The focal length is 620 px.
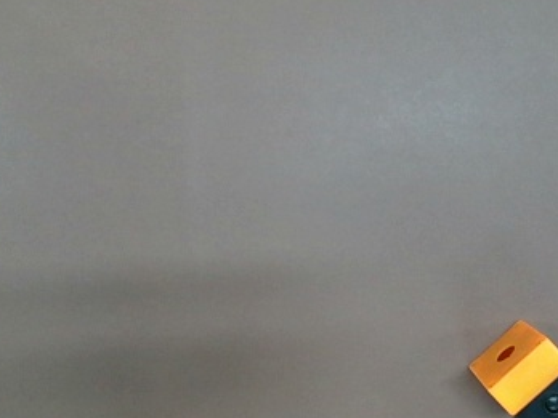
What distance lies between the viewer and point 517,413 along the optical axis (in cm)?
54.9

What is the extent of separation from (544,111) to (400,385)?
307mm

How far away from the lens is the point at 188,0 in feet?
2.020

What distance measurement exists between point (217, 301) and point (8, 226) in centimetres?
22.8

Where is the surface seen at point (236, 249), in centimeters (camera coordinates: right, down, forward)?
(-4.3, 4.0, 62.6)

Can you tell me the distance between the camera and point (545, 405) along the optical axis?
54.8 cm

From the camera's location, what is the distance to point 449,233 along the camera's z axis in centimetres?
61.2

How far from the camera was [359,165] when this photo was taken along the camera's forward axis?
0.614 metres

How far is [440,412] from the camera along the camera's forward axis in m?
0.623

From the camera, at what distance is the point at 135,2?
2.031ft

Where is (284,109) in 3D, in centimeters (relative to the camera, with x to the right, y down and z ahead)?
(0.6, -9.8, 61.6)

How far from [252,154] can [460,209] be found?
0.213 meters

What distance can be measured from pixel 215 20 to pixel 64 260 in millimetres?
287

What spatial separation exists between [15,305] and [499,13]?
0.567 metres

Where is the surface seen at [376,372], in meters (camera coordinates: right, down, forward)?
(0.098, 0.166, 0.624)

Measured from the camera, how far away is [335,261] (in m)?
0.621

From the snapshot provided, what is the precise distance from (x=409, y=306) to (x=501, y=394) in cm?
11.9

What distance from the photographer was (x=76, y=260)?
0.636 m
